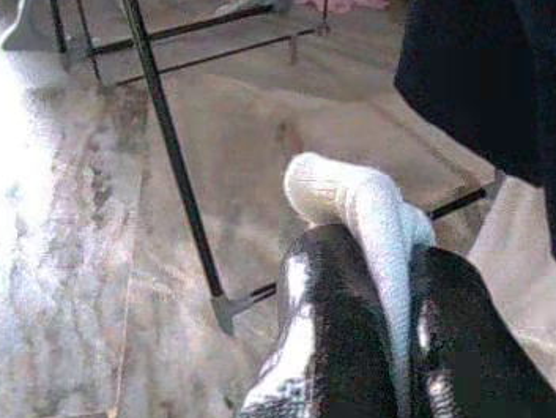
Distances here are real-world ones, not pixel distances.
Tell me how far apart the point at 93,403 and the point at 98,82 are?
726 mm

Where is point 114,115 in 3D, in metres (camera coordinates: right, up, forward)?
(-0.310, 0.177, 1.263)

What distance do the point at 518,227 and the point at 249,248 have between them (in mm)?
466

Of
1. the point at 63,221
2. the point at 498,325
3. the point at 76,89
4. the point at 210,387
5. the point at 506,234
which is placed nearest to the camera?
the point at 498,325

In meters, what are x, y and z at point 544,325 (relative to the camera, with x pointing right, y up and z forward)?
(0.308, -0.135, 0.711)

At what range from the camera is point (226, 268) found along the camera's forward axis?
0.987m

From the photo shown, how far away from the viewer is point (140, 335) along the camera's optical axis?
2.972 feet

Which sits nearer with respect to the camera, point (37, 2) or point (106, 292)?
point (106, 292)

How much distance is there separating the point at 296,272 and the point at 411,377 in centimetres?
2.2

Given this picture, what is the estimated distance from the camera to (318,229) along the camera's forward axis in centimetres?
9.0

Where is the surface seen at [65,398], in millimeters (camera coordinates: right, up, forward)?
(-270, -243, 842)

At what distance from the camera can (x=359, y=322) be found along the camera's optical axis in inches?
2.69

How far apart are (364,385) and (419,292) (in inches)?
0.59

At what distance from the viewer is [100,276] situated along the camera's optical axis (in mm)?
981

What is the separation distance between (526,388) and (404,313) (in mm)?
16

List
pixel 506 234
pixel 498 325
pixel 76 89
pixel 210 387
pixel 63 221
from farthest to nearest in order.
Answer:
pixel 76 89
pixel 63 221
pixel 210 387
pixel 506 234
pixel 498 325

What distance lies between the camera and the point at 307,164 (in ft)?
0.339

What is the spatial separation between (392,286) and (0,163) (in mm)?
1203

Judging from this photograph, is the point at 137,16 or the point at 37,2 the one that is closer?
the point at 137,16

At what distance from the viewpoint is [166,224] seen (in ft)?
3.469

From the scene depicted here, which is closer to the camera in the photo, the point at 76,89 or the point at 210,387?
the point at 210,387

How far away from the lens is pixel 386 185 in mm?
84

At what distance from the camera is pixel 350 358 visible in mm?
64
